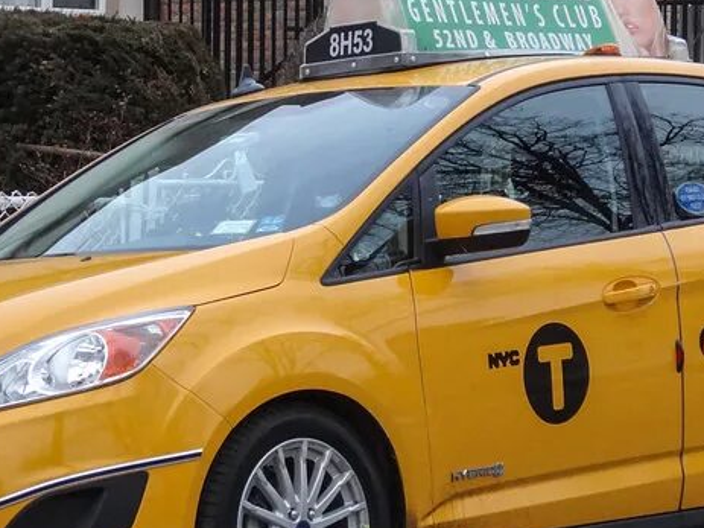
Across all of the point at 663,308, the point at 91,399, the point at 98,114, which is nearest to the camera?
the point at 91,399

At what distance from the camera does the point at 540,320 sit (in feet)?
25.9

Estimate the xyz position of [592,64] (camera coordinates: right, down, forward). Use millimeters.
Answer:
(820, -680, 8536)

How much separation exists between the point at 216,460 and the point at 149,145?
1937mm

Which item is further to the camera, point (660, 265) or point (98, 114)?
point (98, 114)

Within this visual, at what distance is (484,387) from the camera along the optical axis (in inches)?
304

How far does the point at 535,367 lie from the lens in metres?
7.88

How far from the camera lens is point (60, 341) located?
7068mm

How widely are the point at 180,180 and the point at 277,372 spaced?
1.20m

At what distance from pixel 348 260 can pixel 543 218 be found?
867 millimetres

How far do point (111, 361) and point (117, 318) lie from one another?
140mm

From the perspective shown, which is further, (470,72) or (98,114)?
(98,114)

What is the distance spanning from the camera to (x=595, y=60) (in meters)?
8.57

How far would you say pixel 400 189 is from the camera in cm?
775

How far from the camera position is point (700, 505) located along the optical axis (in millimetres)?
8425

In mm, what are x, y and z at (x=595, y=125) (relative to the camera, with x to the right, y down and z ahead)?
(821, -467, 8447)

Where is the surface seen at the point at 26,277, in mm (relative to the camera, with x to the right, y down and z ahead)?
(-993, 42, 7659)

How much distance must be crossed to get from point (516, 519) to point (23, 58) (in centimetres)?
802

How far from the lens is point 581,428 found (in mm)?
8004

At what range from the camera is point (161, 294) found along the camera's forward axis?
720 centimetres

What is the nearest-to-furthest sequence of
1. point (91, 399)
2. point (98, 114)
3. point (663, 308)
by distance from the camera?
point (91, 399) < point (663, 308) < point (98, 114)

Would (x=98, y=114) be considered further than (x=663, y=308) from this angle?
Yes

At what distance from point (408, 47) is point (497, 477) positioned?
174cm
